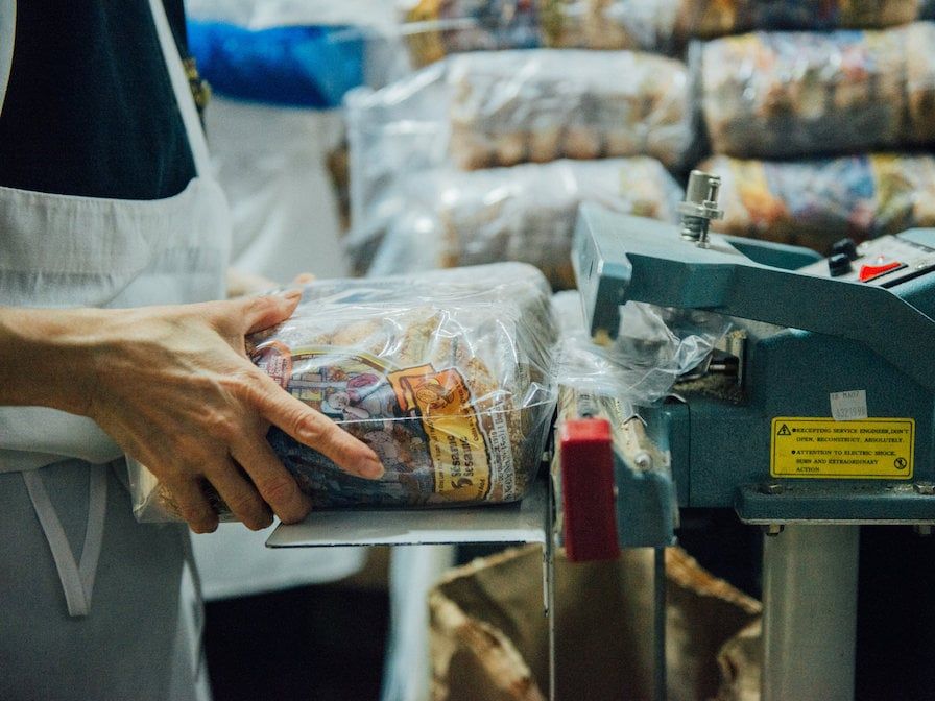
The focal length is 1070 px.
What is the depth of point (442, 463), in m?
0.688
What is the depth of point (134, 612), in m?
0.813
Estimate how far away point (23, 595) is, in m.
0.752
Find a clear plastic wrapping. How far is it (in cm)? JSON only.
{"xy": [416, 386], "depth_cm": 68.0}
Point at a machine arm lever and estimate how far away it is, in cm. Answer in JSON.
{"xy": [765, 298], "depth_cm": 66.9}
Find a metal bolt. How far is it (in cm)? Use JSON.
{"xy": [699, 207], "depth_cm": 76.5}
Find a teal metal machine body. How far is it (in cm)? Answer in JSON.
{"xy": [833, 359], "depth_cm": 69.3}
